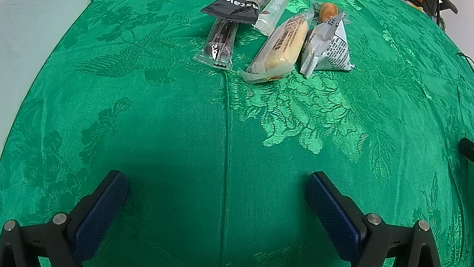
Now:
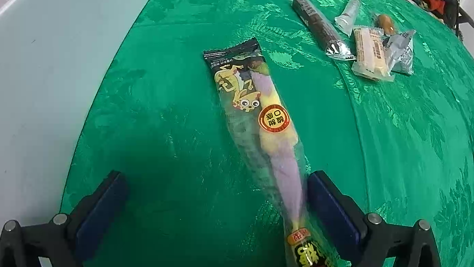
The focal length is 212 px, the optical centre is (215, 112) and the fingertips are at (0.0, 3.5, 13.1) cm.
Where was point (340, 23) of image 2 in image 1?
[258, 24]
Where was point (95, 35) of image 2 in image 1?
[7, 75]
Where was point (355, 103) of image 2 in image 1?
[234, 118]
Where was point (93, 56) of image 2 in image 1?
[6, 93]
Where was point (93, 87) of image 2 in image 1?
[10, 118]
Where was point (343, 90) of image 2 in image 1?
[222, 104]
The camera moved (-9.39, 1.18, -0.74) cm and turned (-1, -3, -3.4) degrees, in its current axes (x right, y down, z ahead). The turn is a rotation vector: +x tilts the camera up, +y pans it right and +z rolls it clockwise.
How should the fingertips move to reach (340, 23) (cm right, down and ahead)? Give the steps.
Same point in image 1: (258, 24)
Lens distortion: too large to triangulate
Depth by eye ≈ 19.9 cm
Right of the camera ≈ 14.6 cm
Down from the camera ≈ -10.4 cm
From the fingertips = (right, down, depth) − fingertips = (14.6, -10.4, 19.9) − (0.0, 3.5, 13.1) = (14.6, -13.9, 6.8) cm
Between the fingers? no
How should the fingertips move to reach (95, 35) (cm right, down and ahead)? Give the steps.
Same point in image 1: (7, 75)
Lens distortion: too large to triangulate
Depth by eye ≈ 14.3 cm
Right of the camera ≈ -9.6 cm
Down from the camera ≈ -6.2 cm
From the fingertips = (right, down, depth) − fingertips = (-9.6, -6.2, 14.3) − (0.0, 3.5, 13.1) = (-9.6, -9.7, 1.2) cm
Between the fingers? no
